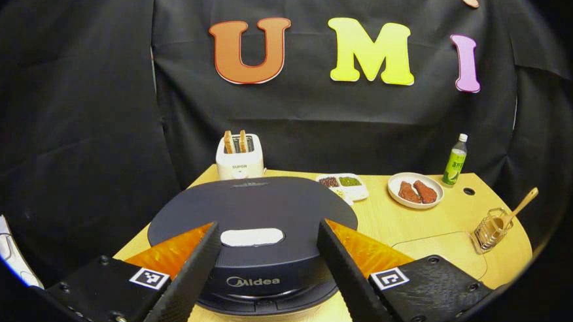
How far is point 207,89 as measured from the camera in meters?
0.708

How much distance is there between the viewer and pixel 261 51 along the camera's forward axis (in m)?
0.641

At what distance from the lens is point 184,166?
0.894 metres

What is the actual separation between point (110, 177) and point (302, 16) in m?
0.984

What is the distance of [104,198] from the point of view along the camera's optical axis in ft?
1.828

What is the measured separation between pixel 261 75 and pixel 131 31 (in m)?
0.581

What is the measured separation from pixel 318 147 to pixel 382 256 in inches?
27.72

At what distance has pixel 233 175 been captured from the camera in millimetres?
492

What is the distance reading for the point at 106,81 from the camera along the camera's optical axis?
47.4 cm

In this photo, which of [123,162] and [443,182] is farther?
[123,162]

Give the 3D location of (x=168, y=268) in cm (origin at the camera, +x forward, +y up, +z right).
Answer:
(8.4, -6.7, -6.0)

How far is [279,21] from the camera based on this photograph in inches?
22.72

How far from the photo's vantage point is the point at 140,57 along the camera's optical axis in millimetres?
565

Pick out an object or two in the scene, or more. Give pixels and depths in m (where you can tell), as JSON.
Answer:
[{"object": "white toaster", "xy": [240, 159], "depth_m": 0.487}, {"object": "green bottle", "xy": [455, 159]}, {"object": "white lid button", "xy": [252, 237]}, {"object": "divided dish", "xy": [344, 183], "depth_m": 0.625}, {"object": "holder", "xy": [491, 226]}]

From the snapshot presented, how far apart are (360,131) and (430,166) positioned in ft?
1.327

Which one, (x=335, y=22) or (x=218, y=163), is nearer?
(x=218, y=163)

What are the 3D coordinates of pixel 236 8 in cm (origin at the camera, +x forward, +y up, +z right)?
(56.2, 63.8, -18.1)

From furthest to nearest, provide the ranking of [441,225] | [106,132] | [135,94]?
[135,94], [106,132], [441,225]
